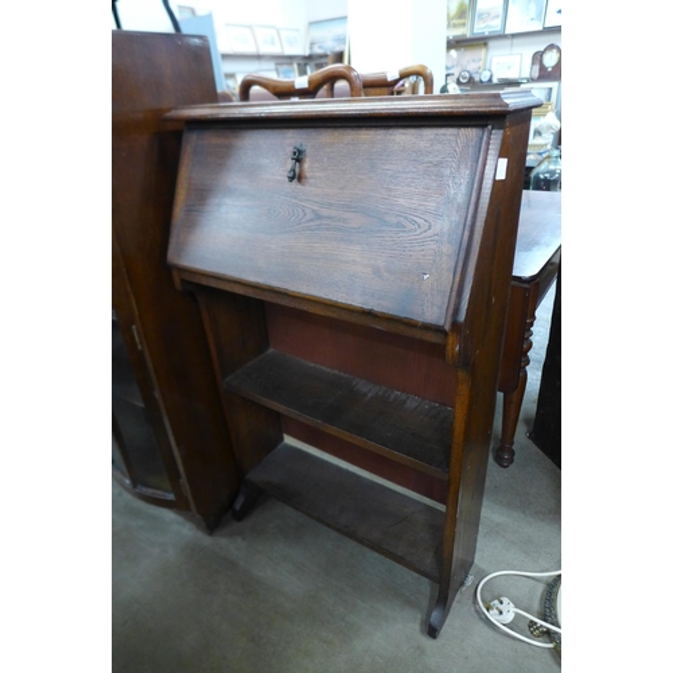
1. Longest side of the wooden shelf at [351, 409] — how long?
around 0.53 m
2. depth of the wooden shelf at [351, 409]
around 1.42 m
